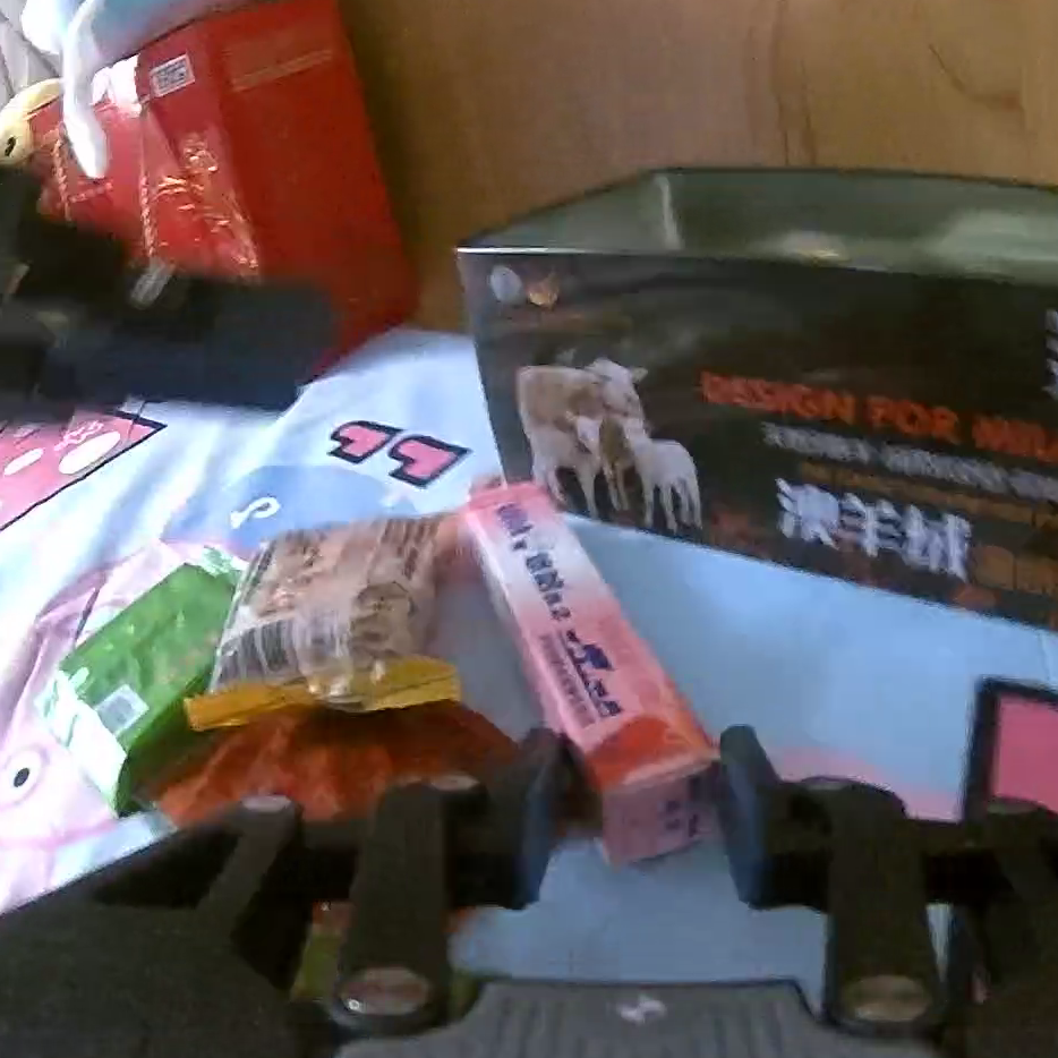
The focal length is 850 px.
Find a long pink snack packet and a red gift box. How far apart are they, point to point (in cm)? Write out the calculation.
Long pink snack packet: pixel (603, 689), depth ≈ 14.1 cm
Red gift box: pixel (245, 167), depth ≈ 33.1 cm
Difference across the image ≈ 26.9 cm
Depth difference = 33.1 − 14.1 = 19.0 cm
Distance = √(difference across the image² + depth difference²) = √(26.9² + 19.0²) = 32.9 cm
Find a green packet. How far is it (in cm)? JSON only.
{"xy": [112, 699], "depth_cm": 18.3}
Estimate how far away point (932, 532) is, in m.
0.186
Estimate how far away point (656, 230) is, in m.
0.302
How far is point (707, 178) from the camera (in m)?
0.291
